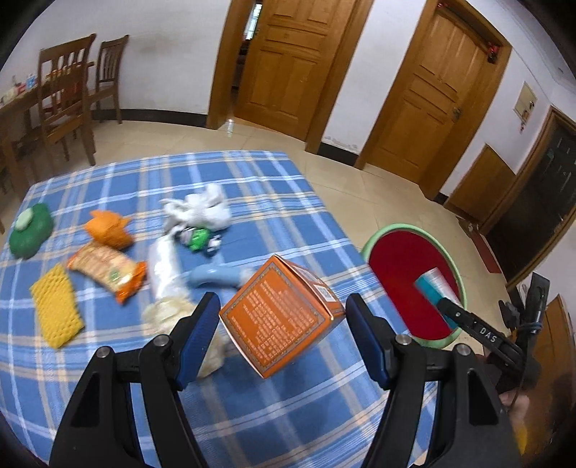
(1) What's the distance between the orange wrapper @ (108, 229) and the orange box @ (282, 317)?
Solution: About 0.201m.
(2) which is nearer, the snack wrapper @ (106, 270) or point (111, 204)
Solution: The snack wrapper @ (106, 270) is closest.
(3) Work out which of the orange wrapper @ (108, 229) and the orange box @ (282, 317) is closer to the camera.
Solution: The orange box is closer.
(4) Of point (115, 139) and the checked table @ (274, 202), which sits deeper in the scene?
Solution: Point (115, 139) is further away.
